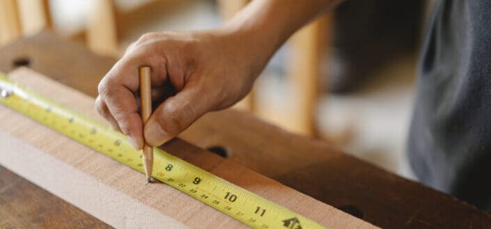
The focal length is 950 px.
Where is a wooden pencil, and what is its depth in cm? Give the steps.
Pixel: (145, 118)
Edge pixels: (145, 67), (149, 181)
Size in pixels = √((149 − 145)² + (181 − 67)²) = 114 px
Physical size ≈ 8.7 cm
Distance = focal length × physical size / size in pixels = 950 × 8.7 / 114 = 72.5 cm
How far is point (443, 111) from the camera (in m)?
0.810
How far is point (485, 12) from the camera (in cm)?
73.0
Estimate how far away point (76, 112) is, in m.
0.806
